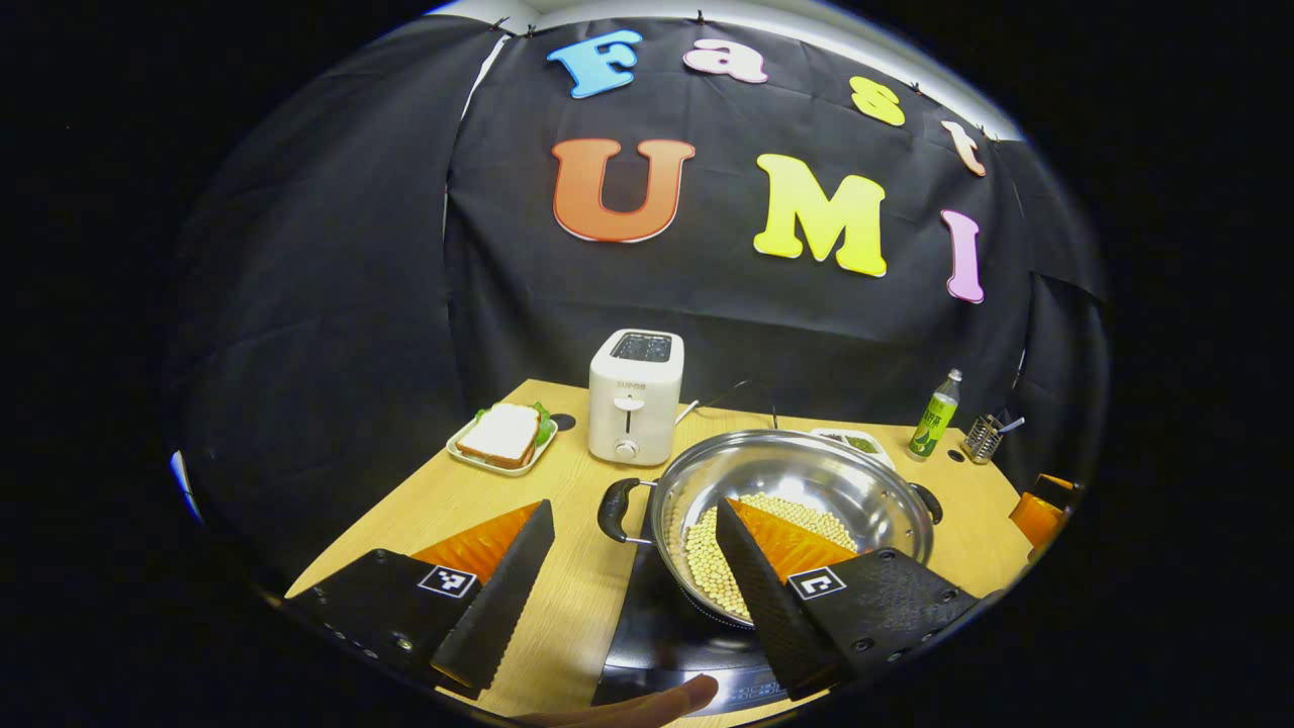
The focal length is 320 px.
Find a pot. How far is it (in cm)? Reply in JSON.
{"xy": [797, 466], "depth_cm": 31.3}
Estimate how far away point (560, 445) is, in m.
0.446
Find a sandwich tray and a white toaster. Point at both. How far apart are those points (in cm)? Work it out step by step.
Sandwich tray: pixel (451, 443), depth ≈ 37.7 cm
White toaster: pixel (635, 367), depth ≈ 39.0 cm
Gap across the image ≈ 28.1 cm
Depth gap = 39.0 - 37.7 = 1.3 cm
Total distance = √(gap across the image² + depth gap²) = √(28.1² + 1.3²) = 28.1 cm
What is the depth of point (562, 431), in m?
0.484
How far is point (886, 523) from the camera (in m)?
0.231
